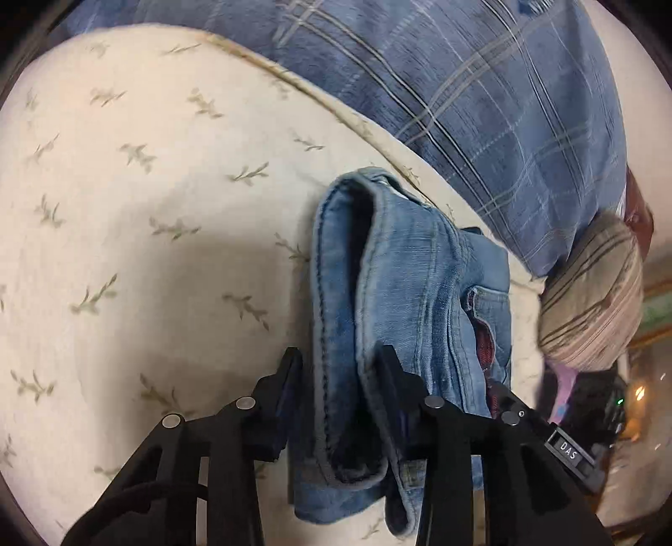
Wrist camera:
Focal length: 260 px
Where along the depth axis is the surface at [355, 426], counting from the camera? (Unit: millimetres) about 96 millimetres
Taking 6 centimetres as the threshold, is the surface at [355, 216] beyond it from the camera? yes
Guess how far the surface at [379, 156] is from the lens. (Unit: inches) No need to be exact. about 8 inches
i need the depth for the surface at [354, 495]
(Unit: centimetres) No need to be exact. about 9 centimetres
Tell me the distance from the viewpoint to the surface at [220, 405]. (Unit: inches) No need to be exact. about 4 inches
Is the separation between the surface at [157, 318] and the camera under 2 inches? no
